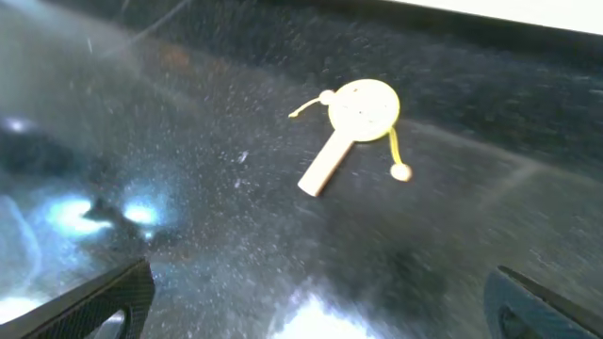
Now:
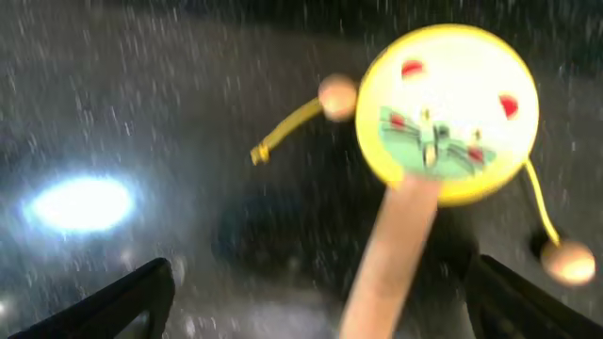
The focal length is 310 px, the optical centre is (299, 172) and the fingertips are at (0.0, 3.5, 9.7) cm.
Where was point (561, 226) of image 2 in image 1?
[405, 162]
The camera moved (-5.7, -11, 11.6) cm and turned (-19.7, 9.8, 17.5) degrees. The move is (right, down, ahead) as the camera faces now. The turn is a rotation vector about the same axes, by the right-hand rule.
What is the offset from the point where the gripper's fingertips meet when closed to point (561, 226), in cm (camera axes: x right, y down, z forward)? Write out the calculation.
Same point in image 1: (405, 162)
Lens distortion: small
Corrected for the turn = (405, 162) rotated by (19.7, -9.8, -17.5) degrees = (331, 28)
Parallax in x = 331 − 561 = -230 px
Pixels from centre = 331 − 299 = 32 px
Depth = (focal length × move right − pixels from centre × move ahead) / parallax = (310 × (-5.7) − 32 × 11.6) / (-230) = (-1767 − 371.2) / (-230) = -2138.2 / (-230) = 9.3 cm
Right of the camera = (x − centre x) × depth / focal length = (561 − 299) × 9.3 / 310 = 7.9 cm
Down from the camera = (y − centre y) × depth / focal length = (226 − 172) × 9.3 / 310 = 1.6 cm
From the fingertips = (right, down, depth) − fingertips = (7.9, 1.6, 9.3) − (0.0, 3.5, 9.7) = (7.9, -1.9, -0.4) cm
Would closing now pinch that exact spot? no
